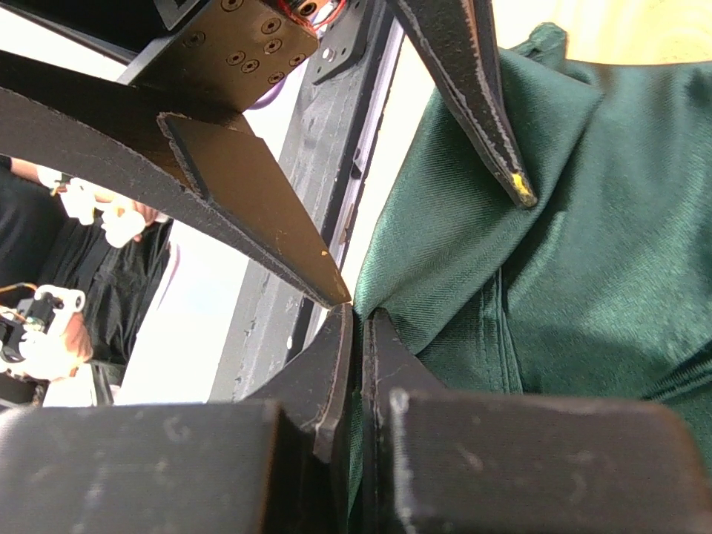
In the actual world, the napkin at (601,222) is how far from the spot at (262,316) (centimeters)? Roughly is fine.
26 cm
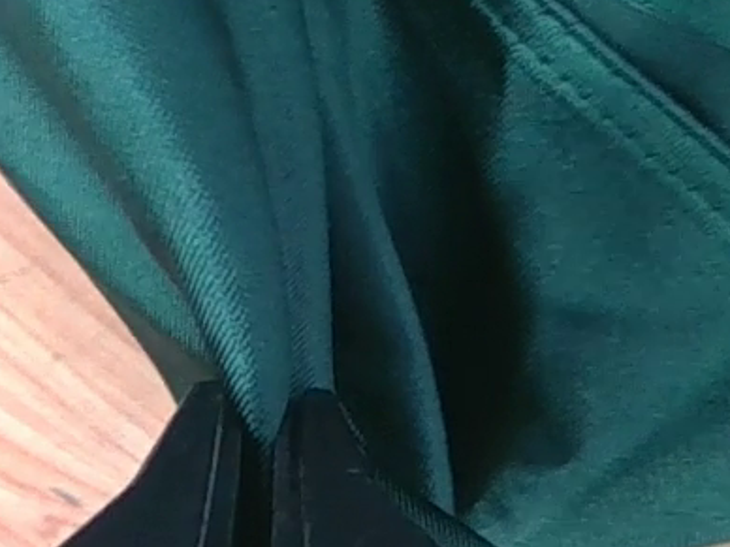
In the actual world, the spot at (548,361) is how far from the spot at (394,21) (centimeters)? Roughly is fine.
5 cm
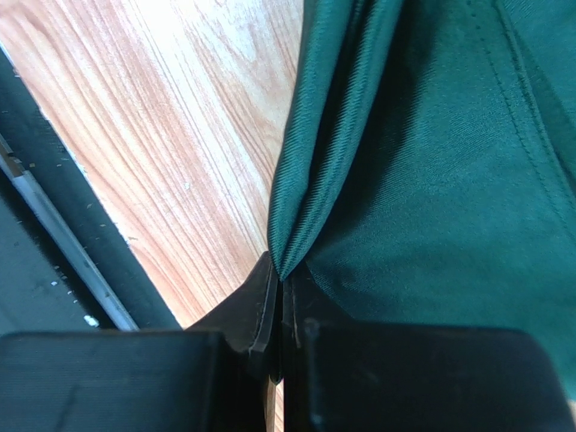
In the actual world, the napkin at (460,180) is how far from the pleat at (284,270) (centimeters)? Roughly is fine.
7 cm
